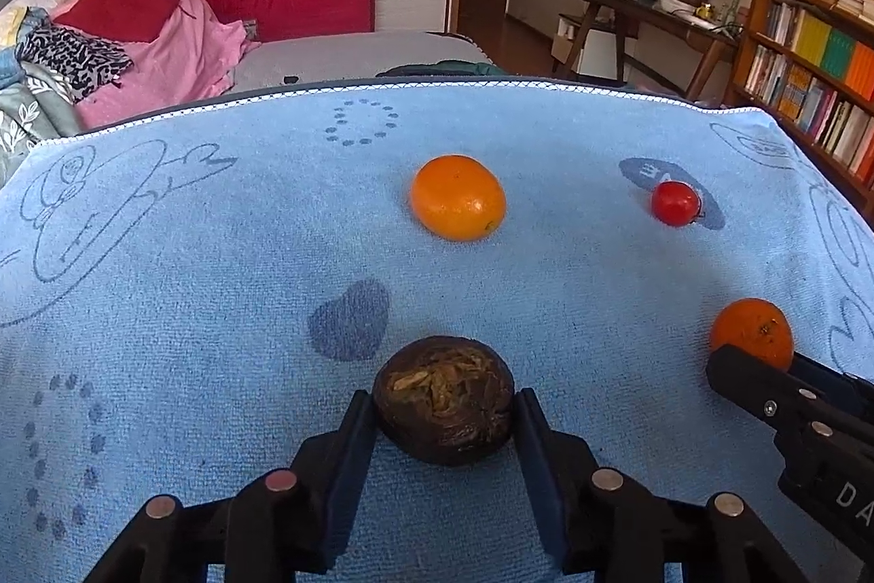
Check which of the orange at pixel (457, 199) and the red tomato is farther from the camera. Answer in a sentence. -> In terms of distance to the camera, between the orange at pixel (457, 199) and the red tomato the larger belongs to the red tomato.
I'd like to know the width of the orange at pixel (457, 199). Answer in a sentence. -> For the orange at pixel (457, 199), the width is 4.0 cm.
